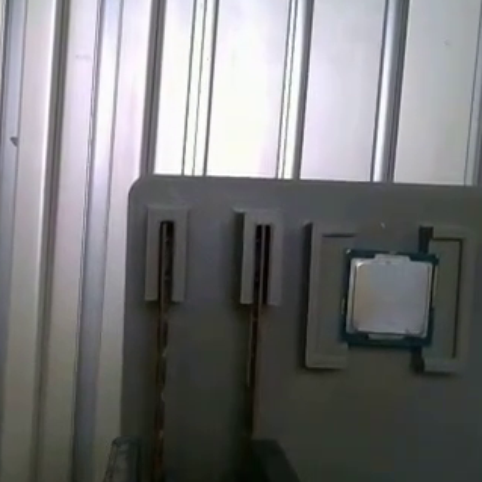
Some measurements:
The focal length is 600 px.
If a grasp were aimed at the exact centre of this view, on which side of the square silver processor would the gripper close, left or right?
left
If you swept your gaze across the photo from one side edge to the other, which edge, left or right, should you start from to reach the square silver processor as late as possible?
left
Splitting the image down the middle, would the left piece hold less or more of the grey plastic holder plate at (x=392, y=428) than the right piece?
less
